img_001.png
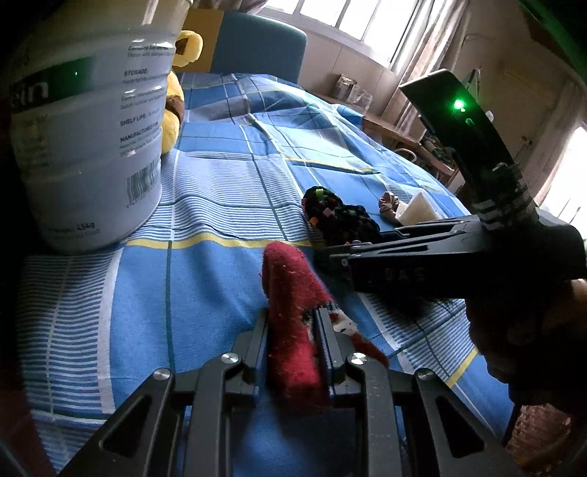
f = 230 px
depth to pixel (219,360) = 0.073 m.
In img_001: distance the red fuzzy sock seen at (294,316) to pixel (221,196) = 0.135 m.
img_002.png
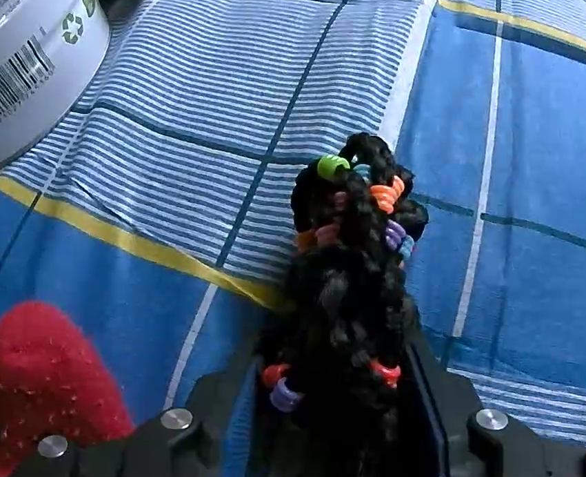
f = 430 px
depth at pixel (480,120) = 0.148 m.
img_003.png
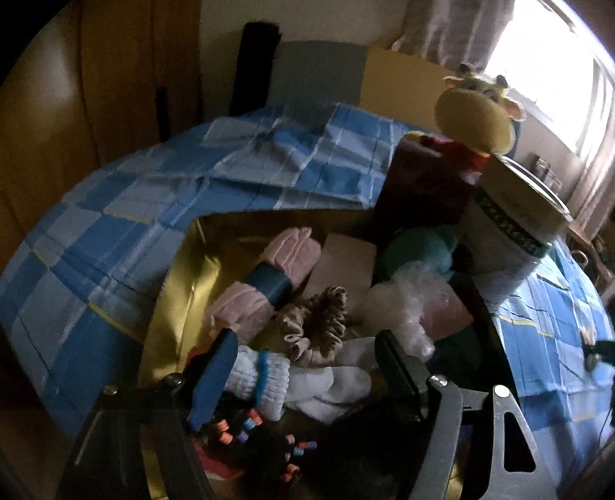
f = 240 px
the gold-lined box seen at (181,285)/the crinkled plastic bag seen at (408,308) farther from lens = The gold-lined box.
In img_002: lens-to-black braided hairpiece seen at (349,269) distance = 0.096 m.
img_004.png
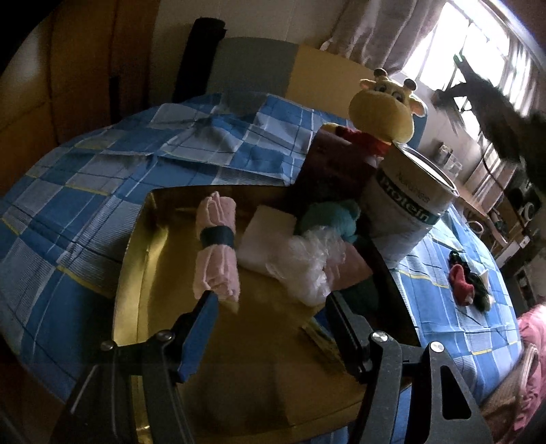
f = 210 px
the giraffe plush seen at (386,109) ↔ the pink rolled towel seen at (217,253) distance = 0.294 m.
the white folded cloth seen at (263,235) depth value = 0.256 m.
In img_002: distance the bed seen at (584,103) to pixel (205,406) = 0.184 m.
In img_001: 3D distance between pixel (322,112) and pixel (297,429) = 0.555 m.
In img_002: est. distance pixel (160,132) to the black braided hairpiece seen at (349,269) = 0.103 m.
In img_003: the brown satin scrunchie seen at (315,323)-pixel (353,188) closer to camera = The brown satin scrunchie seen at (315,323).
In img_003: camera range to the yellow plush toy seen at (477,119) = 0.171 m.
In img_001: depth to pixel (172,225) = 0.152 m.
